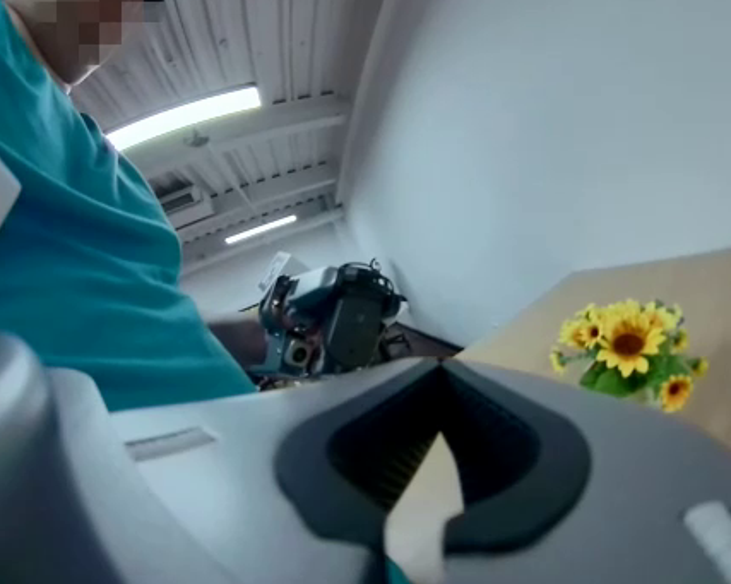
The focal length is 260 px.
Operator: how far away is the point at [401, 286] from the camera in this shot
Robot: 332 centimetres
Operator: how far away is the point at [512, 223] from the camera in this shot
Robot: 107 centimetres
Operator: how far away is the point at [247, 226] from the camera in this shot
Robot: 478 centimetres
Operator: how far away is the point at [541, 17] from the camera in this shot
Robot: 43 centimetres
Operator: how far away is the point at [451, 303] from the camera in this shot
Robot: 213 centimetres
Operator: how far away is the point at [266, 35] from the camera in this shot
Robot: 137 centimetres
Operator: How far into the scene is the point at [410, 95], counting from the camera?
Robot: 138 centimetres
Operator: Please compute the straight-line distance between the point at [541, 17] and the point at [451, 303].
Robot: 200 centimetres
